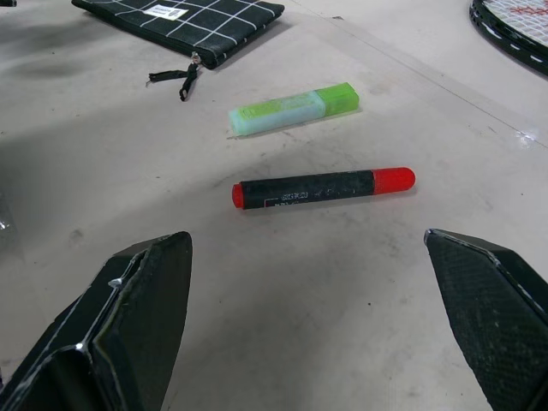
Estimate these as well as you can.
**Please report the distance between the lens and the spot at column 239, row 329. A rough figure will do.**
16 centimetres

**whats closer to the camera the spot at column 207, row 215 or the spot at column 286, row 149**
the spot at column 207, row 215

**From this vantage point, how far off is the spot at column 195, row 208? A rough figure will do.**
21 centimetres

**Where along the depth axis is the spot at column 87, row 175, counting from the camera? A rough figure will do.**
22 centimetres

